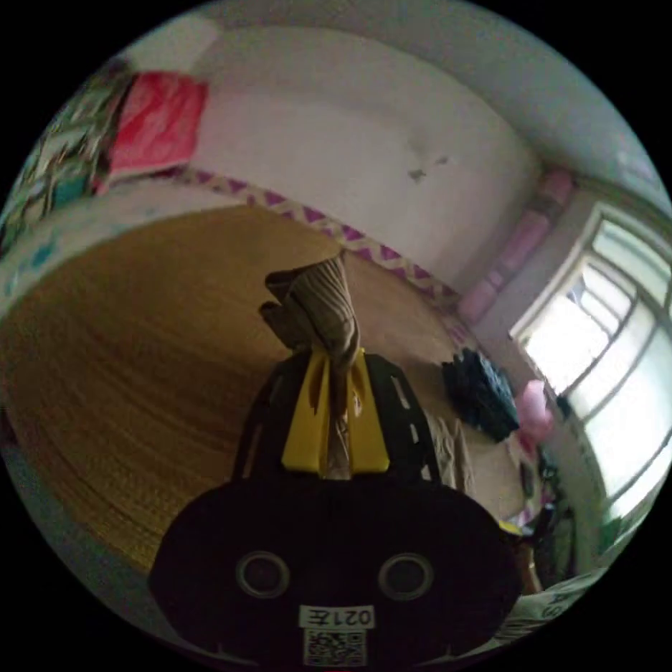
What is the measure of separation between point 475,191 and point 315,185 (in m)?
1.761

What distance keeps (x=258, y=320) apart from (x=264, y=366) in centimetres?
17.7

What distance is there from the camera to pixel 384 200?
5.846 ft

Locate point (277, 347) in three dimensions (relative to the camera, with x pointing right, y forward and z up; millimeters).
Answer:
(-158, 532, -30)

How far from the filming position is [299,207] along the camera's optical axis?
69.84 inches

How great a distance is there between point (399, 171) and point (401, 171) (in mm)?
31

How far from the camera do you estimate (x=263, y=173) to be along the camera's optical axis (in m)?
1.531

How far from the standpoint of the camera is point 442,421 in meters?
0.644

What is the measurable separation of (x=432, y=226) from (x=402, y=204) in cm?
42.9

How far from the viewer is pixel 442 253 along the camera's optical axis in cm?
209.7

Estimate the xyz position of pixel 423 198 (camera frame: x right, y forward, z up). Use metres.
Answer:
(0.906, 1.738, 1.464)

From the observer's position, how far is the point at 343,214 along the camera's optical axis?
1.872 m

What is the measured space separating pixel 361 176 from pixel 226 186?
1.330m

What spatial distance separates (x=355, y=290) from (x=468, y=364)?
73.8 cm

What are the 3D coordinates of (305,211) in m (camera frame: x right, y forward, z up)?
(-0.309, 1.805, 1.245)

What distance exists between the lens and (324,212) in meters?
1.851

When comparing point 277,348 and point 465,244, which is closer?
point 277,348

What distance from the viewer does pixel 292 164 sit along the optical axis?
150.9 centimetres

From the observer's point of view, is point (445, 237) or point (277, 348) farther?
point (445, 237)

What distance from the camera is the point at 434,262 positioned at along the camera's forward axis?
2170 millimetres
